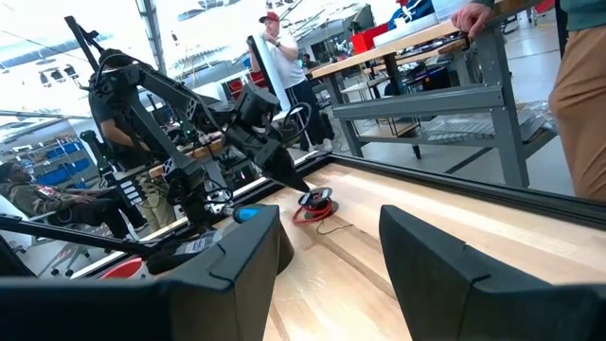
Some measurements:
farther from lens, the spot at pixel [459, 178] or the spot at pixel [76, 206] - the spot at pixel [76, 206]
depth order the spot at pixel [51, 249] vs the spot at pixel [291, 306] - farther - the spot at pixel [51, 249]
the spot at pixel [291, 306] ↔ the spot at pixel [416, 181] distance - 12 in
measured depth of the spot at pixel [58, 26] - 160 in
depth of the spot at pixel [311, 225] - 22 in
